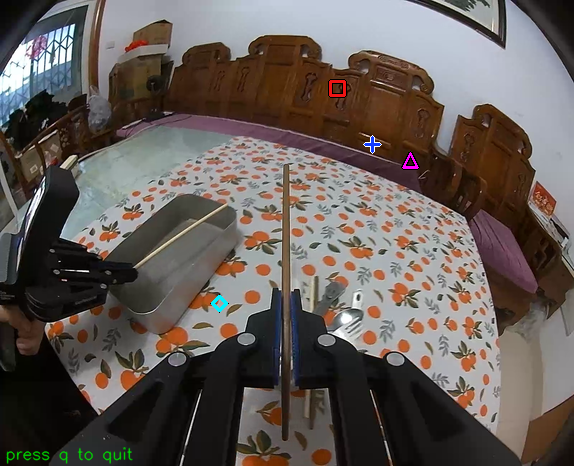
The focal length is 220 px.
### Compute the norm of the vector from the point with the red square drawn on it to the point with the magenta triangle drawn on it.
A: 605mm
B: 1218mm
A: 605mm

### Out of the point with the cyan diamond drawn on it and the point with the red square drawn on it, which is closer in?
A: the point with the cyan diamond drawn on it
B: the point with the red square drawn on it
A: the point with the cyan diamond drawn on it

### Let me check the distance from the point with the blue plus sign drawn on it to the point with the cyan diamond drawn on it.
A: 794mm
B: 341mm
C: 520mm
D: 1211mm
D: 1211mm

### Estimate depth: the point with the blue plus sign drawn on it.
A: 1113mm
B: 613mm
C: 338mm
A: 1113mm

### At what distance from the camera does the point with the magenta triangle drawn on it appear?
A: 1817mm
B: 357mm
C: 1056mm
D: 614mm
C: 1056mm

